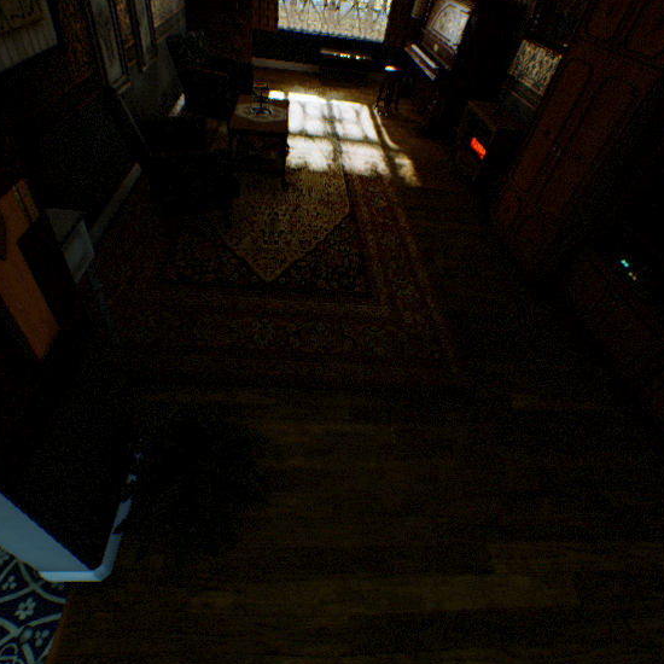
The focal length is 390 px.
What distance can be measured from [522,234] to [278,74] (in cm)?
749

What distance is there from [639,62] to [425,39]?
613 centimetres

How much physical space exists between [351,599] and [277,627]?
0.41 meters

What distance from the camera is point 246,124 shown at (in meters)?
4.48

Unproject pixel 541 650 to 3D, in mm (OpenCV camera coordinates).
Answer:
(1072, 1630, 2096)

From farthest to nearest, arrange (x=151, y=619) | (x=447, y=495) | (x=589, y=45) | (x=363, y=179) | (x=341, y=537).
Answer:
(x=363, y=179) > (x=589, y=45) > (x=447, y=495) > (x=341, y=537) > (x=151, y=619)

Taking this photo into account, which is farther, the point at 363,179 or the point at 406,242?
the point at 363,179

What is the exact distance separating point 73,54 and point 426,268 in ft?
12.4

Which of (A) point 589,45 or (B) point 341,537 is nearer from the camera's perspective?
(B) point 341,537

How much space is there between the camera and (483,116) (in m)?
5.47

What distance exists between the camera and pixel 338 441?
271cm

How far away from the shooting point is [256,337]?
319cm

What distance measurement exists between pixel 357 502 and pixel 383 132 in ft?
22.0

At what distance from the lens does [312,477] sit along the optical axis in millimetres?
2505

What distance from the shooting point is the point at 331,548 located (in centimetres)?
225

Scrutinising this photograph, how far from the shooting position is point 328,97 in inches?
320

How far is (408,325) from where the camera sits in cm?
357

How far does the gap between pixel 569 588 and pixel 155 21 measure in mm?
7288

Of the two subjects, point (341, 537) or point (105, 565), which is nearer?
point (105, 565)

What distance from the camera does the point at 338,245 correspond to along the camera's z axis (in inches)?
168

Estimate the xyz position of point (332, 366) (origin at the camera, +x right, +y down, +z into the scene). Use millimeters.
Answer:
(0, 268, 3098)

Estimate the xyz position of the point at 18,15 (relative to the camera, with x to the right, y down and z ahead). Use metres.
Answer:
(-1.97, -2.00, 2.27)

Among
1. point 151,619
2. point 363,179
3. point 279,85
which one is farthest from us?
point 279,85
